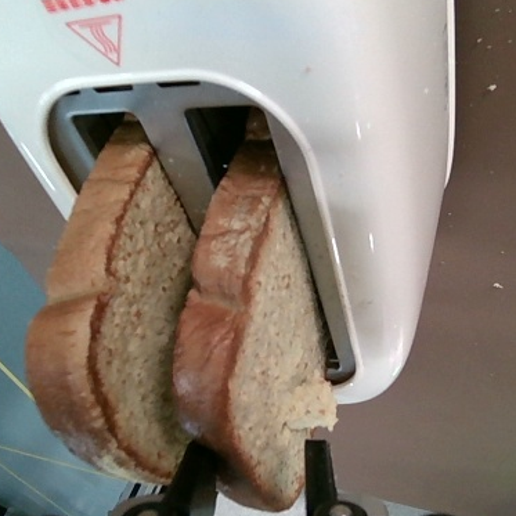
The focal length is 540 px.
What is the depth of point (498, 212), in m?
0.341
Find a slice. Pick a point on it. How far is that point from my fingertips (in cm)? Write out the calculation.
Where the fingertips would meet: pixel (260, 470), depth ≈ 16.4 cm
Slice: pixel (253, 393), depth ≈ 14.7 cm
Ahead = object depth − fingertip depth = 14.7 − 16.4 = -1.7 cm
Right of the fingertips ≈ -0.1 cm
Down from the fingertips ≈ -2.8 cm
Distance = √(ahead² + right² + down²) = √((-1.7)² + (-0.1)² + (-2.8)²) = 3.3 cm
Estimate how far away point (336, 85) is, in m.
0.129
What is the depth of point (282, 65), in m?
0.127
